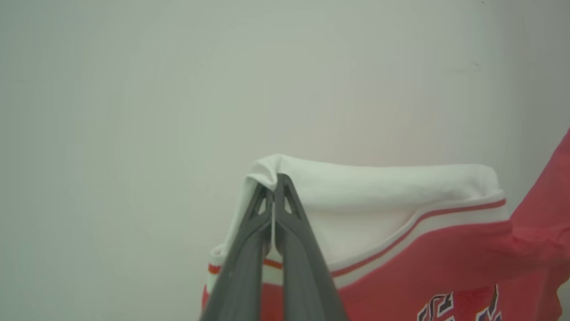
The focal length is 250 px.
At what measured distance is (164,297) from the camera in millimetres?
245

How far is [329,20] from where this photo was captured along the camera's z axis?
0.324 meters

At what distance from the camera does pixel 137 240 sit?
24.0 centimetres

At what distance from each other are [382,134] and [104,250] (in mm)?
373

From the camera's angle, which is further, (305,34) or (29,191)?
(305,34)

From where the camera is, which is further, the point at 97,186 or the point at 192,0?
the point at 192,0

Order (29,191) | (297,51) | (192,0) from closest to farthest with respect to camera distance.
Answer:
(29,191) < (192,0) < (297,51)

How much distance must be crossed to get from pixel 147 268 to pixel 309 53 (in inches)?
12.28

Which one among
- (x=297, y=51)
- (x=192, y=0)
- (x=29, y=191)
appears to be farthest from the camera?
(x=297, y=51)

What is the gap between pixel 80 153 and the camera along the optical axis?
225 mm

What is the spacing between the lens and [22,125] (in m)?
0.207

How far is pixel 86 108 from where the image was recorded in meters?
0.228

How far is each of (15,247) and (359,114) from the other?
40.9 cm

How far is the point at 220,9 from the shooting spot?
275 mm

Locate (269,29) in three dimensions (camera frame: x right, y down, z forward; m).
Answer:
(-0.019, -0.154, 0.297)

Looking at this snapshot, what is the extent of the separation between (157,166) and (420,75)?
39.0 centimetres

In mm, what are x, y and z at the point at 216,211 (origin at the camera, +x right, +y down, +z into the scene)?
(-77, 59, 274)

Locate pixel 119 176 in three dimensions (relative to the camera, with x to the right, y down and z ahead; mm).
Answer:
(-168, 16, 238)

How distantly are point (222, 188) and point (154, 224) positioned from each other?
0.265 feet

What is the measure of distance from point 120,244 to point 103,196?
0.052 metres

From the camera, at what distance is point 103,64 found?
0.765ft

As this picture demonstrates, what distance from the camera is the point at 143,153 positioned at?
24.8cm
